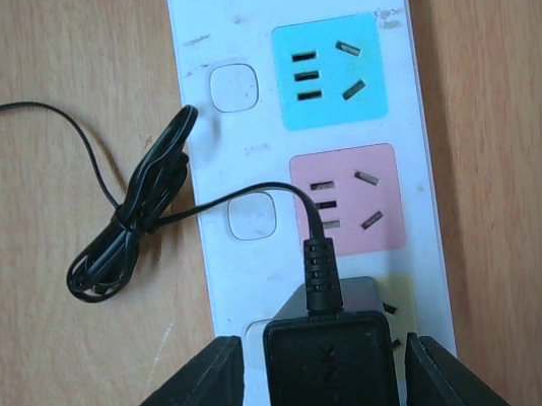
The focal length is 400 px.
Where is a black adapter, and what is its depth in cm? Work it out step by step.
Location: (329, 362)
Endpoints: (268, 384), (393, 367)
Apparent size = √((393 - 268)² + (384 - 367)²) = 126 px
Real size ≈ 2.5 cm
Distance from the camera = focal length × real size / apparent size = 400 × 2.5 / 126 = 7.9 cm
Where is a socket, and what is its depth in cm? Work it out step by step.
Location: (327, 60)
Endpoints: (277, 79), (382, 64)
Apparent size = √((382 - 277)² + (79 - 64)²) = 106 px
Real size ≈ 3.4 cm
Distance from the camera = focal length × real size / apparent size = 400 × 3.4 / 106 = 12.8 cm
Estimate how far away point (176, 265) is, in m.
0.160
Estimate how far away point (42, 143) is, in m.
0.161
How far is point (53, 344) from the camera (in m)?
0.162
